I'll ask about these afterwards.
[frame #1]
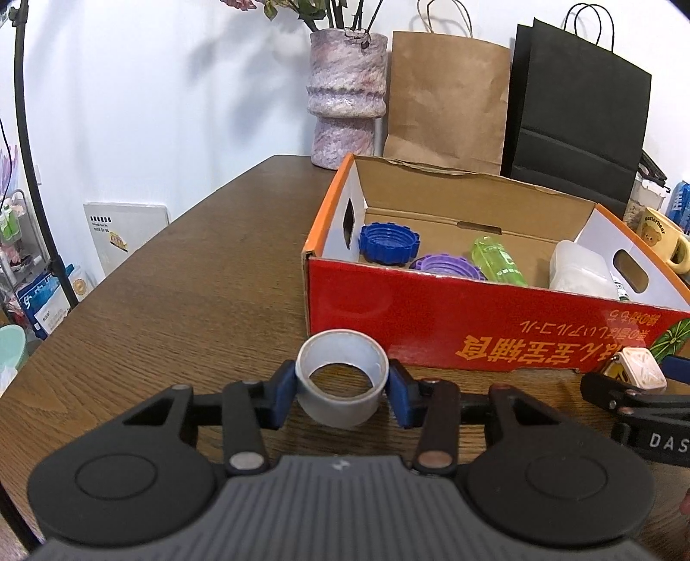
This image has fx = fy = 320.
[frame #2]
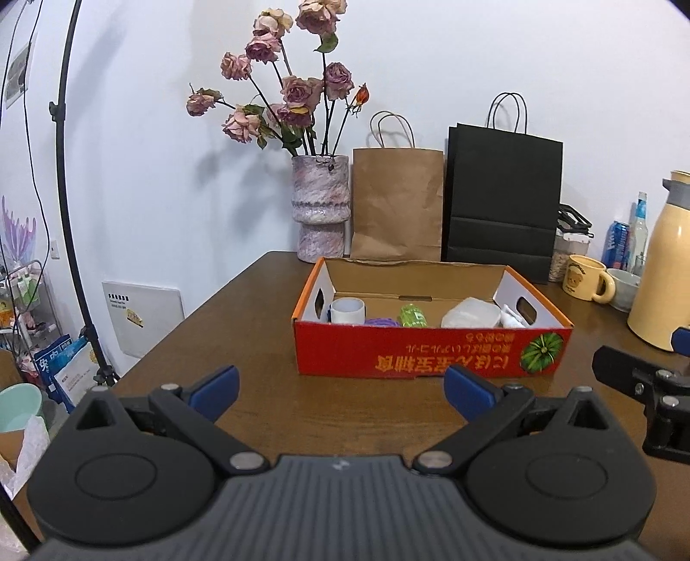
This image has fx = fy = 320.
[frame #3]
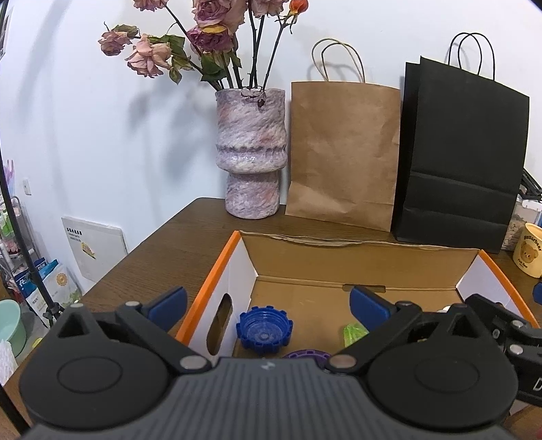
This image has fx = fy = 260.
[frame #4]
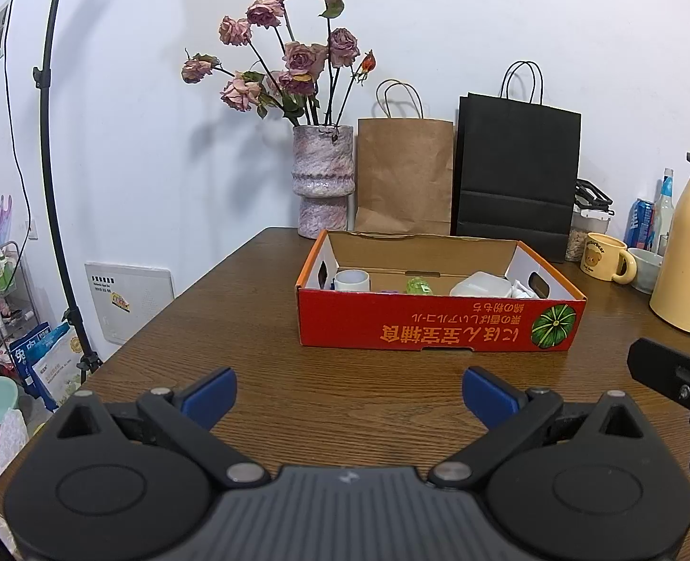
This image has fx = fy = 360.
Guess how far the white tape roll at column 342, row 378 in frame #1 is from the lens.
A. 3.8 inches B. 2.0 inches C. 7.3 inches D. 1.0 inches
C.
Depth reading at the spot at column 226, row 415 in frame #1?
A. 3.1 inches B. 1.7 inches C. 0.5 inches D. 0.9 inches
A.
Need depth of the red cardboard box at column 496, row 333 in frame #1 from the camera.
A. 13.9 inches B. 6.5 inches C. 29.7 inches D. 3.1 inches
B.
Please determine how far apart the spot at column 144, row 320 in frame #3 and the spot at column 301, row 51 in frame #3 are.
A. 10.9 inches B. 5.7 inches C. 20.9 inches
C.
